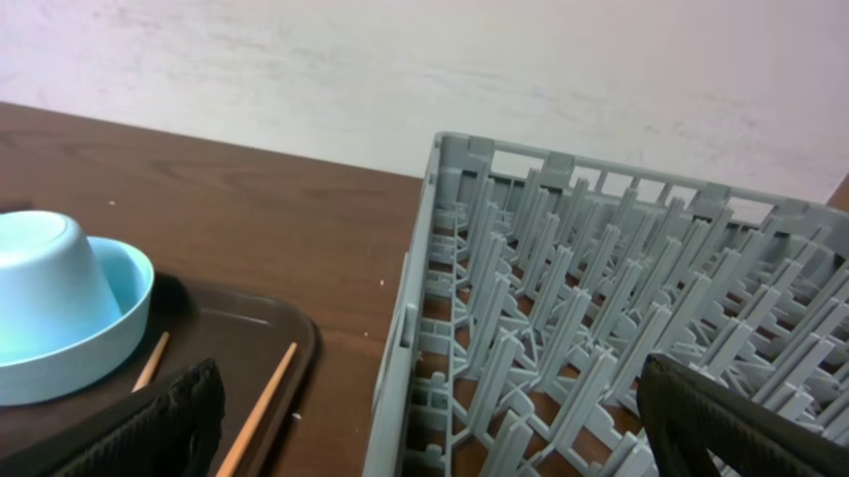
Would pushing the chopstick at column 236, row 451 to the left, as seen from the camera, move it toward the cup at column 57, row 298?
yes
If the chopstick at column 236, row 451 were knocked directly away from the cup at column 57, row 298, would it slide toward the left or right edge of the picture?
right
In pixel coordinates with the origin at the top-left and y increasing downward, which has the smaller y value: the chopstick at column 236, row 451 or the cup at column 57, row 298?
the cup
